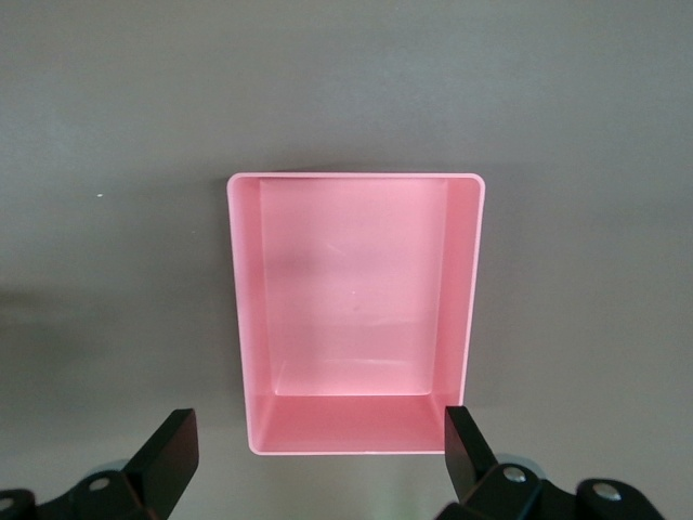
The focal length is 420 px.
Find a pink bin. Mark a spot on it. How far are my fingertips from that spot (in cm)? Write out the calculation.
Where the fingertips would meet: pixel (321, 414), depth ≈ 16.4 cm
Pink bin: pixel (354, 264), depth ≈ 51.7 cm
Forward = object depth − fingertip depth = 51.7 − 16.4 = 35.3 cm
Right of the fingertips ≈ 1.8 cm
Down from the fingertips ≈ -5.6 cm
Distance = √(forward² + right² + down²) = √(35.3² + 1.8² + (-5.6)²) = 35.8 cm
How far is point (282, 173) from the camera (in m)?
0.397
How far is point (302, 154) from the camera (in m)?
0.474
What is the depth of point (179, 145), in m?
0.470
